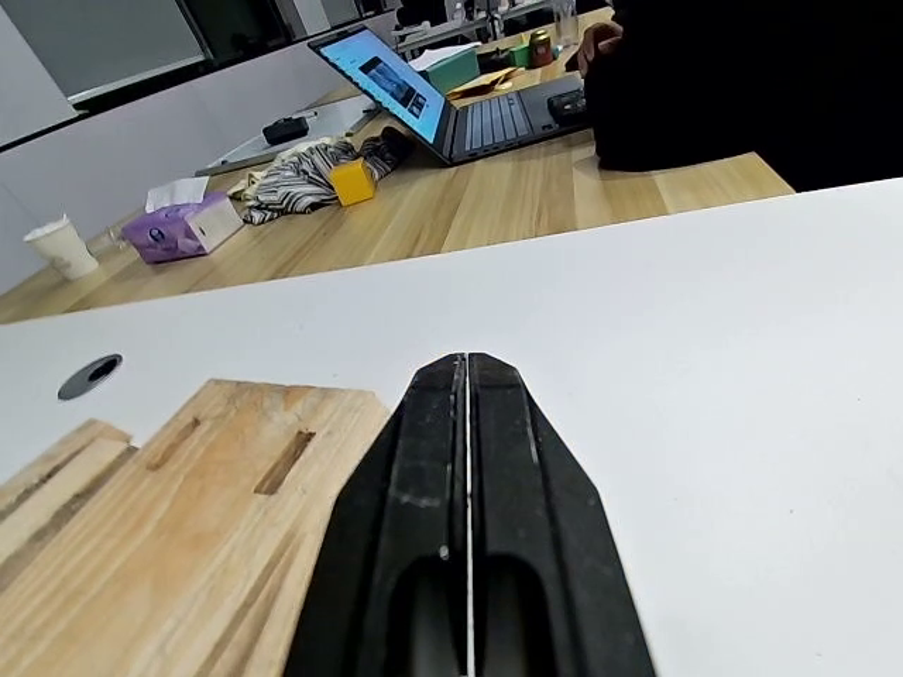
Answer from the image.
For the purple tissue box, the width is 68 millimetres.
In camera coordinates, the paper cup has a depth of 683 millimetres.
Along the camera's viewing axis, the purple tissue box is 614 millimetres out.
